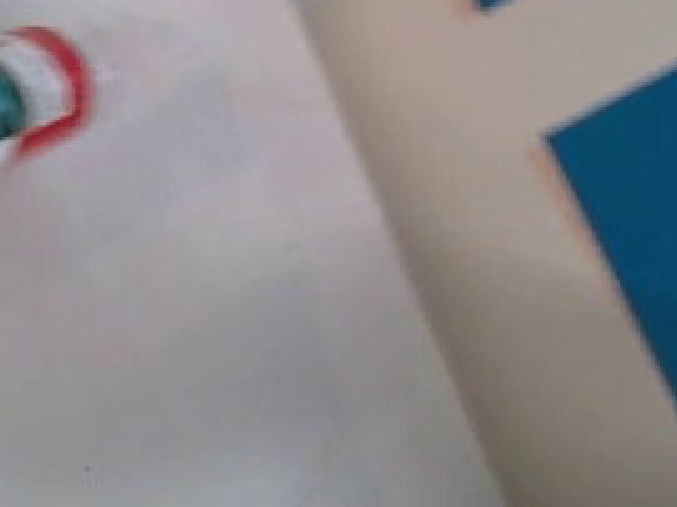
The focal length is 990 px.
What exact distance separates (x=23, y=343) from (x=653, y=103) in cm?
49.6

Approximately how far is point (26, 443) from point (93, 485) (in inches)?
1.50

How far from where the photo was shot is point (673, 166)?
0.723 meters

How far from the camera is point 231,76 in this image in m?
0.681

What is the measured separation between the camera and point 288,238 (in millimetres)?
650

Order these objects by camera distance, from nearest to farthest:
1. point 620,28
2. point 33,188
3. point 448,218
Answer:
point 33,188 < point 620,28 < point 448,218

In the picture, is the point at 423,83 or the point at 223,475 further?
the point at 423,83

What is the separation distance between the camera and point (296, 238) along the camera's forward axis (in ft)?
2.153

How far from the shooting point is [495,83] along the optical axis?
2.581 ft

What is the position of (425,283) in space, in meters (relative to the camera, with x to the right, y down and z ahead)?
(0.067, 0.022, 0.801)

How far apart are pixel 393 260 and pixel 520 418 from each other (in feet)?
0.493

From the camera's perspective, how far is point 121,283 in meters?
0.494

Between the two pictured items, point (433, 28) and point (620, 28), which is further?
point (433, 28)

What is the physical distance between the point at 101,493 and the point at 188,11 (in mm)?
364

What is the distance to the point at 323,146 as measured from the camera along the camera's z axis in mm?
752

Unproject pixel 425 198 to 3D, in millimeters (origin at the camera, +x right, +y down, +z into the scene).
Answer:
(70, -46, 819)

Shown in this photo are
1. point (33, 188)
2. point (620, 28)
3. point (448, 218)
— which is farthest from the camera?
point (448, 218)

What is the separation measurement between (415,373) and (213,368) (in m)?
0.220

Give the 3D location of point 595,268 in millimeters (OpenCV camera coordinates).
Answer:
(186, 9, 752)

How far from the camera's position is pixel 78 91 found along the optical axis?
1.381ft

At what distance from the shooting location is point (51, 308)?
0.447 metres

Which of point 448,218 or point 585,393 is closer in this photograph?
point 585,393

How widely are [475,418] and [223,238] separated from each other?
0.900 ft
